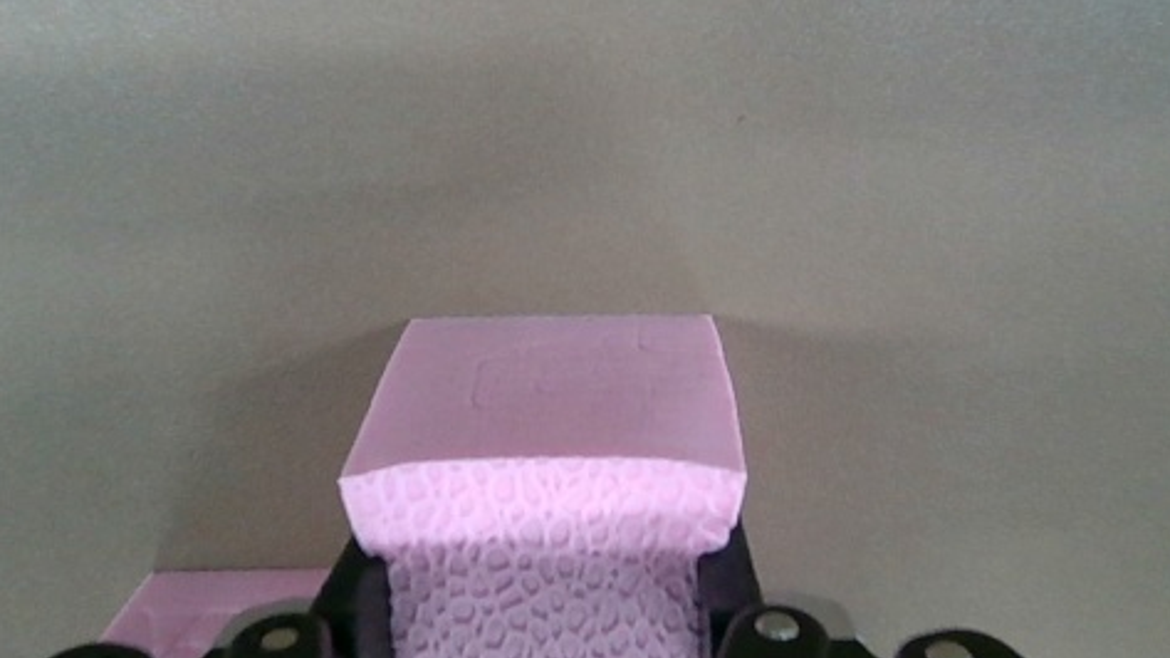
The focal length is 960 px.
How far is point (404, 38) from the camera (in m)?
0.18
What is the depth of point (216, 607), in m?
0.20
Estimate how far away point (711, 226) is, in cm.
18.8
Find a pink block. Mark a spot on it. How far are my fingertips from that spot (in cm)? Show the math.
Where the fingertips would meet: at (551, 545), depth ≈ 16.4 cm
Pink block: at (545, 471), depth ≈ 13.3 cm
Forward = object depth − fingertip depth = 13.3 − 16.4 = -3.1 cm
Right of the fingertips ≈ 0.1 cm
Down from the fingertips ≈ -2.2 cm
Distance = √(forward² + right² + down²) = √((-3.1)² + 0.1² + (-2.2)²) = 3.8 cm
